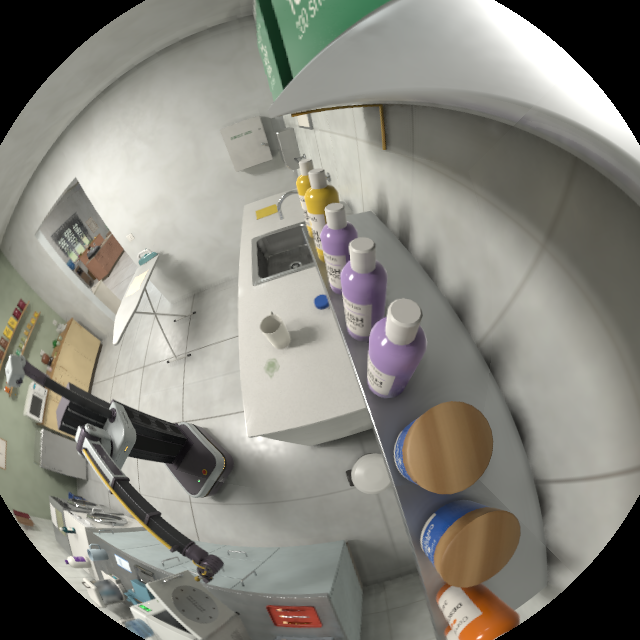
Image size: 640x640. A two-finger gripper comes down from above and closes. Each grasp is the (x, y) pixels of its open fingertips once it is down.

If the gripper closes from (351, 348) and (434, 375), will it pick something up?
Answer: No

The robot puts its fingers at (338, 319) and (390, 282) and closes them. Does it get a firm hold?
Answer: No

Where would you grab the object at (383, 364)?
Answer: [[367, 324], [431, 348]]

